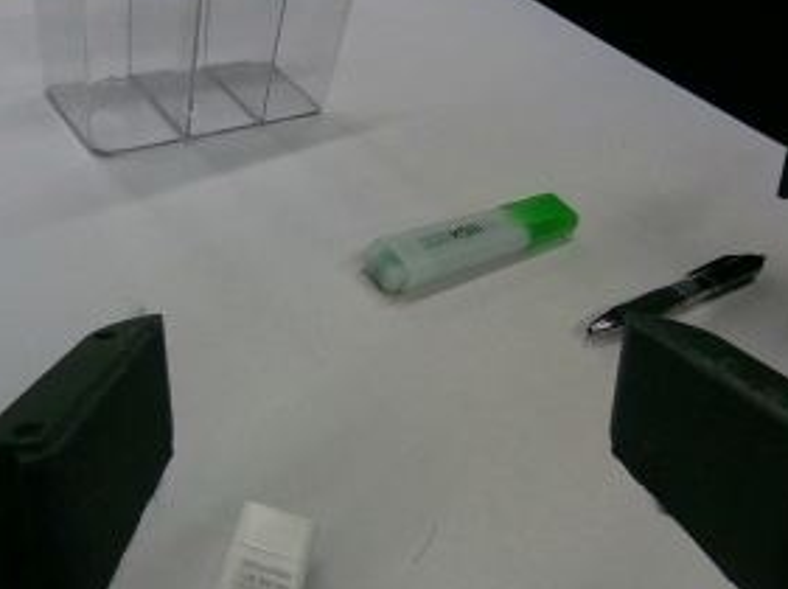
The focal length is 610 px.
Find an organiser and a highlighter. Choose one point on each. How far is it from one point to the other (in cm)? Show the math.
Organiser: pixel (189, 51), depth ≈ 24.6 cm
Highlighter: pixel (416, 256), depth ≈ 24.2 cm
Offset in the image plane ≈ 12.4 cm
Depth offset = 24.6 - 24.2 = 0.4 cm
Distance = √(offset in the image plane² + depth offset²) = √(12.4² + 0.4²) = 12.4 cm
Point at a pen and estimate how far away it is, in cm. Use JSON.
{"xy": [727, 273], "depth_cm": 30.4}
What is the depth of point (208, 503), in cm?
16.9
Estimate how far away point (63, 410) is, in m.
0.07
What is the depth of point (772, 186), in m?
0.42
